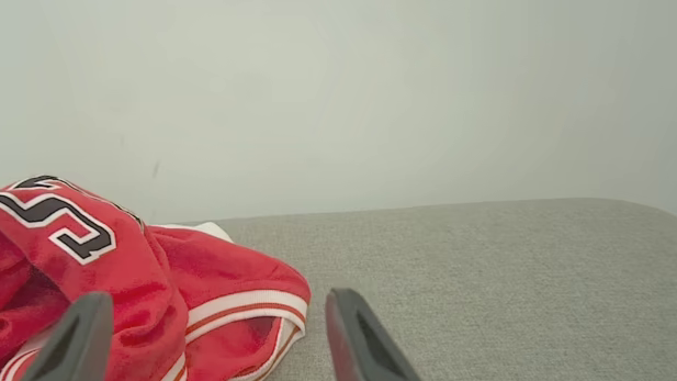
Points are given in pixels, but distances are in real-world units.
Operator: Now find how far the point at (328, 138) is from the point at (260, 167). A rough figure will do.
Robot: About 8 cm.
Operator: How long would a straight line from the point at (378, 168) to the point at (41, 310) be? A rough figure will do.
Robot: About 47 cm.
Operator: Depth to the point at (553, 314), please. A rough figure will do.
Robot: About 34 cm.
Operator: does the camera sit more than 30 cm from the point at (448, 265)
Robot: Yep.
